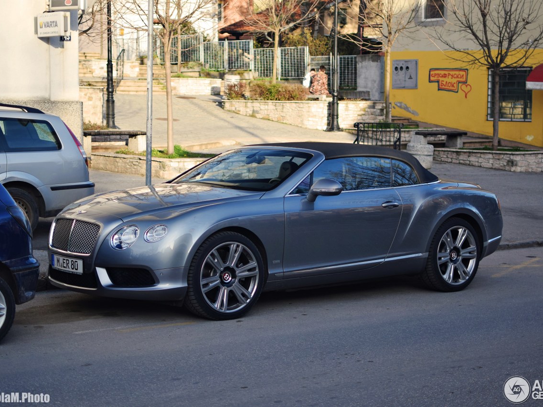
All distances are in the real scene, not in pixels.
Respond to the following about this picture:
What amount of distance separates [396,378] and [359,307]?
229 cm

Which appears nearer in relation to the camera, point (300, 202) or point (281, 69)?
point (300, 202)

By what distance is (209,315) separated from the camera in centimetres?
660

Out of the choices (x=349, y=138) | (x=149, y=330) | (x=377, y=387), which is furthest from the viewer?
(x=349, y=138)

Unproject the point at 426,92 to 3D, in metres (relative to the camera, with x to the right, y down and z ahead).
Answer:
(6.23, -4.46, 30.81)

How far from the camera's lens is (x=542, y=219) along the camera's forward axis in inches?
551

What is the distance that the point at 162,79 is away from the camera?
114 ft

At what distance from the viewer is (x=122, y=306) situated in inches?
283

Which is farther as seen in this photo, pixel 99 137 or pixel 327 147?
pixel 99 137

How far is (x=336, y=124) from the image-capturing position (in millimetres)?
28449

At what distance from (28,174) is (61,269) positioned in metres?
3.53

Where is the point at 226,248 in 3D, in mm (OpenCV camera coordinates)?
(-396, 396, 6674)

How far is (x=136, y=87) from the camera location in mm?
33629

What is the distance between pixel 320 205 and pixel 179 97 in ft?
89.8

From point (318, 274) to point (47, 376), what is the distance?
2.95 meters

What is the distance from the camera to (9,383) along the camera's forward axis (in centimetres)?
489

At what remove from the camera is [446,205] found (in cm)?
817

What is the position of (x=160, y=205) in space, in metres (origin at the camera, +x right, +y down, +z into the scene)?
(-0.96, 0.02, 6.63)

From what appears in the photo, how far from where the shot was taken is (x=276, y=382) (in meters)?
5.08

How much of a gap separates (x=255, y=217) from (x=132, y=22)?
32.5m

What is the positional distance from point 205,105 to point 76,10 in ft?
51.6

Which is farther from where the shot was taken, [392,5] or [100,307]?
[392,5]

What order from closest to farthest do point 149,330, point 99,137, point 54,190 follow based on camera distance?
point 149,330
point 54,190
point 99,137
